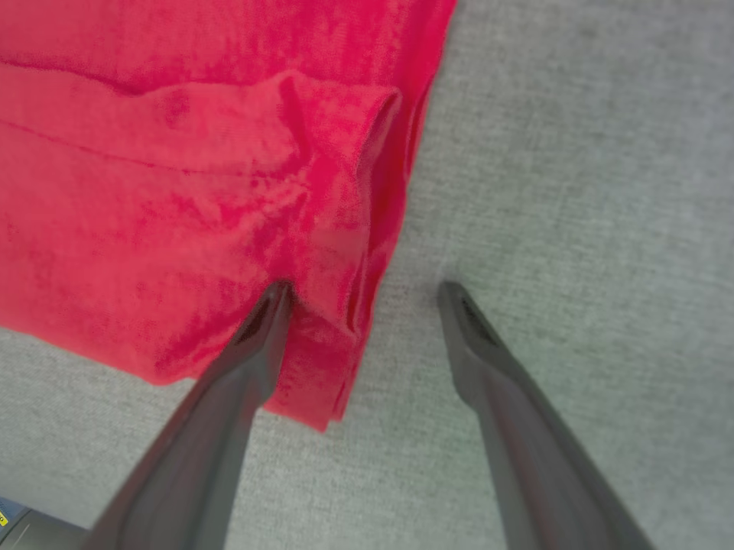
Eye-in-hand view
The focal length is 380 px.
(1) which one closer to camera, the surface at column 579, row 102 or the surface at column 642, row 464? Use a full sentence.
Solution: Of the surface at column 579, row 102 and the surface at column 642, row 464, the lower depth value goes to the surface at column 579, row 102.
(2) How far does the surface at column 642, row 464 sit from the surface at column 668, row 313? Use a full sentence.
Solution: The actual distance between the surface at column 668, row 313 and the surface at column 642, row 464 is close to 49 mm.
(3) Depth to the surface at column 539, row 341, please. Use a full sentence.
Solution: The surface at column 539, row 341 is at a depth of 100 mm.
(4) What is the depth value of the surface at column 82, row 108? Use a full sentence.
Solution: The camera sees the surface at column 82, row 108 at a depth of 89 mm.
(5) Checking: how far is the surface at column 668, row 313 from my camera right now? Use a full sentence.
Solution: From the viewpoint of this photo, the surface at column 668, row 313 is 94 mm away.
